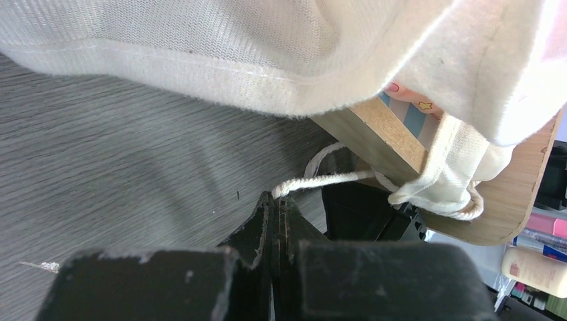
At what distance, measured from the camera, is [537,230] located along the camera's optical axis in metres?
0.68

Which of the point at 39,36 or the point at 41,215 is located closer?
the point at 39,36

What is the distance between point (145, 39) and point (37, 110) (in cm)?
12.2

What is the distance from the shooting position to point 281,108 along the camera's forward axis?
68 mm

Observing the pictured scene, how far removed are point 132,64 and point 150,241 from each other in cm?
15.3

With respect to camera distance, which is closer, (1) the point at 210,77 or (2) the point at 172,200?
(1) the point at 210,77

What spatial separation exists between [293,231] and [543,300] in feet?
15.71

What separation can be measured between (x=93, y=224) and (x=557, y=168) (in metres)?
0.49

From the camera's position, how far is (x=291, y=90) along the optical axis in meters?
0.07

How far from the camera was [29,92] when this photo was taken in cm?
14.7

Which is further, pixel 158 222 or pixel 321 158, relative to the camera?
pixel 321 158

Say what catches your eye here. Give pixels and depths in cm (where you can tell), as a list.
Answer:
- white string (327, 180)
- light plywood pet bed (374, 130): 12.6 cm

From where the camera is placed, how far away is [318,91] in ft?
0.21

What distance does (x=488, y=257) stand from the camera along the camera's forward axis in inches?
25.10

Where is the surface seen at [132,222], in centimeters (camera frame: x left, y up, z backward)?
(9.8, -4.0, -18.7)

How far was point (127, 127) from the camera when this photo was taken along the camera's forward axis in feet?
0.58

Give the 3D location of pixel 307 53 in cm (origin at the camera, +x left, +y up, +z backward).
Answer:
(-0.6, 2.6, -7.0)

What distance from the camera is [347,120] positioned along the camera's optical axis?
5.16 inches
